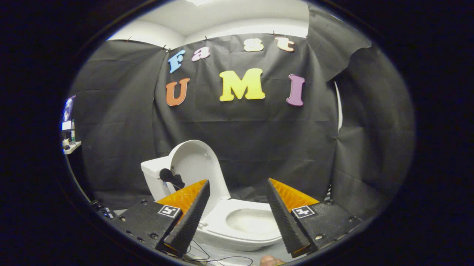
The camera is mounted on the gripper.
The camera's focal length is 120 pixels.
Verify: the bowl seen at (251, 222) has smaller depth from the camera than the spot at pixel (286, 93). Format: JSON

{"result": true}

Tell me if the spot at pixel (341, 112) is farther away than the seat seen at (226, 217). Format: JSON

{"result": true}

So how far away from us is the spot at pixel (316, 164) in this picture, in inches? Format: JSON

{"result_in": 31.7}

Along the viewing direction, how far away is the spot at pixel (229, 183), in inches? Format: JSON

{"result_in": 44.0}

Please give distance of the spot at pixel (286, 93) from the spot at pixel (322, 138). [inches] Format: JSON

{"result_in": 20.1}

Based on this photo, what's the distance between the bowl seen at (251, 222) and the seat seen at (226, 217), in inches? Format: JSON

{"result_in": 5.0}

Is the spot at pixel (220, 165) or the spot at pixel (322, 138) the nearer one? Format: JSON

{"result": "spot at pixel (322, 138)"}

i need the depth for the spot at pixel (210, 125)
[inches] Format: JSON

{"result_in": 41.2}

